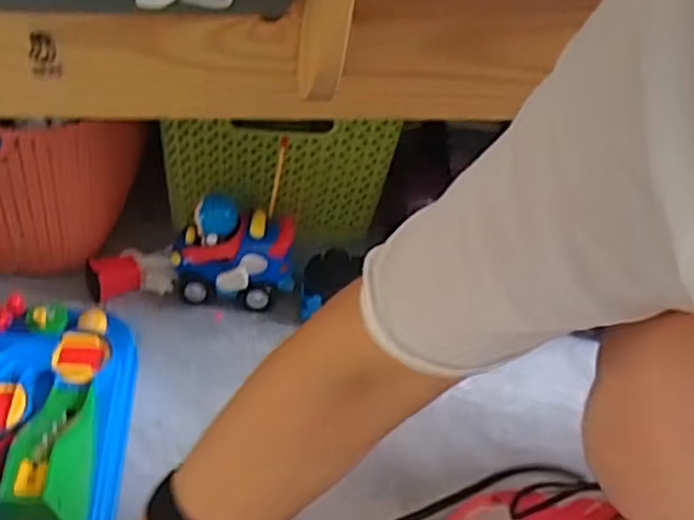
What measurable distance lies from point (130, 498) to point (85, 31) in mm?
380

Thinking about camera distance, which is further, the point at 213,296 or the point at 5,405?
the point at 213,296

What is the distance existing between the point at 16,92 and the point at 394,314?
1.307ft

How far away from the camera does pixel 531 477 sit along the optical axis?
646mm

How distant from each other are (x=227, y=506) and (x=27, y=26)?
381 millimetres

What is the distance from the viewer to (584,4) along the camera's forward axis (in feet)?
2.00

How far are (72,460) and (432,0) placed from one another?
1.441 ft

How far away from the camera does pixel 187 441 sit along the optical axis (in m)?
0.65

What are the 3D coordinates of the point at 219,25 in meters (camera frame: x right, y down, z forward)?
(-0.102, -0.184, 0.543)

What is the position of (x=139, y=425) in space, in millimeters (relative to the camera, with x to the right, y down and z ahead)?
(-194, 153, 632)

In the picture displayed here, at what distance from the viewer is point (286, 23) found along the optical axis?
0.55m

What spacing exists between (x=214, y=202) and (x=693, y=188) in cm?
57.1

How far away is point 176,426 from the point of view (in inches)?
25.54

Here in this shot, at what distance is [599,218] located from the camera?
244mm

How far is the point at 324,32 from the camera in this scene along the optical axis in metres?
0.50

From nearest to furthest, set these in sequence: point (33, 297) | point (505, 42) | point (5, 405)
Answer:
point (5, 405)
point (505, 42)
point (33, 297)

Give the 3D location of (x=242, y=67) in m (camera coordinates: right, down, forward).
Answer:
(-0.088, -0.158, 0.572)

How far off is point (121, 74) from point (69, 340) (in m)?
0.24

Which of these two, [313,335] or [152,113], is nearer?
[313,335]

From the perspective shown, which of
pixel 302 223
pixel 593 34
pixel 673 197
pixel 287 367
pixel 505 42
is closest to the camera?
pixel 673 197

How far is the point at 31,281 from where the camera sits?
2.405ft

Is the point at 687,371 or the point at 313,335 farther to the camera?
the point at 313,335

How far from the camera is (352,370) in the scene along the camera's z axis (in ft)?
1.11
